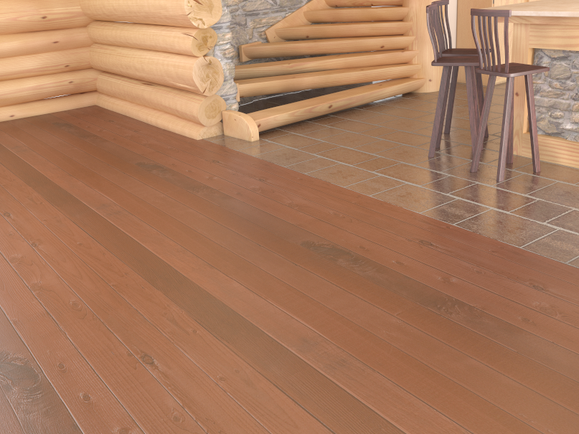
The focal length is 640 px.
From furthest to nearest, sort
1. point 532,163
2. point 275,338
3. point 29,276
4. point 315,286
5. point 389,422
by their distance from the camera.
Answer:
1. point 532,163
2. point 29,276
3. point 315,286
4. point 275,338
5. point 389,422

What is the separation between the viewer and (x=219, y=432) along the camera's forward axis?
8.35 feet

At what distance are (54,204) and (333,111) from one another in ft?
11.8

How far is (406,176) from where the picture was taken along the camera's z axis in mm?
5341

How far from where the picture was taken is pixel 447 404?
8.59ft

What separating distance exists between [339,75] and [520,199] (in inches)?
147

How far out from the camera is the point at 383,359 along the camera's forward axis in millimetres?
2938

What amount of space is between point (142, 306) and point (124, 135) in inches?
166

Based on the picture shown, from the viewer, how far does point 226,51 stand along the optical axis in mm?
6855

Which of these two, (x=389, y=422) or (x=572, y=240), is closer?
(x=389, y=422)

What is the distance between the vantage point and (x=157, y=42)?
7.17m

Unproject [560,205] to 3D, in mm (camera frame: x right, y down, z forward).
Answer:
(1922, -82, 4531)

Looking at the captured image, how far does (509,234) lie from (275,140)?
10.3 ft

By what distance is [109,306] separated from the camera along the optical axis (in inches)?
140

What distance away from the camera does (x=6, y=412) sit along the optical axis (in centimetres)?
273

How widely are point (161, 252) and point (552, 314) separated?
2.38 metres

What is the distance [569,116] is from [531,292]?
2.47m

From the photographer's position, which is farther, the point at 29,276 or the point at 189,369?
the point at 29,276

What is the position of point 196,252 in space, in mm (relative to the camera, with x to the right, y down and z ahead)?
(-604, 233, 4153)

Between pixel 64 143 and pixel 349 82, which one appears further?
pixel 349 82

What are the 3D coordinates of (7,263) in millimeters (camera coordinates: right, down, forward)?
(-1854, 306, 4175)

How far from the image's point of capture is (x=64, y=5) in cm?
855

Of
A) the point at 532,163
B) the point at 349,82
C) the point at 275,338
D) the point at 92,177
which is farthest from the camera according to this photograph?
the point at 349,82
